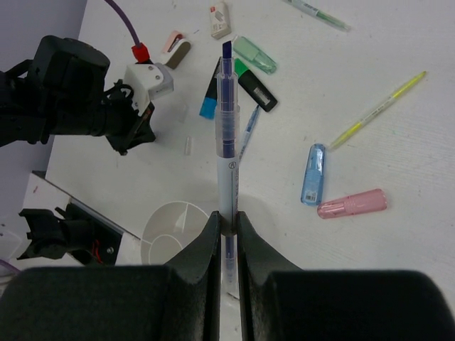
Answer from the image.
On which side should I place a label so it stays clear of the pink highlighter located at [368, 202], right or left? left
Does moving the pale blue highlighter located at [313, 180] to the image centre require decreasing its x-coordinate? yes
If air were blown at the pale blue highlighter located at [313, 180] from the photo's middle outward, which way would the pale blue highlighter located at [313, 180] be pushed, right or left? right
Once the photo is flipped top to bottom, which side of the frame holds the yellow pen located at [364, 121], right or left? right
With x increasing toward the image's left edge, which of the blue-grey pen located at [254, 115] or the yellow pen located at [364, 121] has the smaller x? the yellow pen
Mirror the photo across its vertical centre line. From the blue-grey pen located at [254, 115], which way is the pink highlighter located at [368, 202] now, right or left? left
